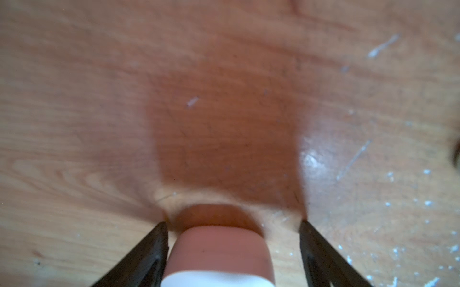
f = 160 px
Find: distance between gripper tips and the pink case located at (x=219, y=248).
1.7 cm
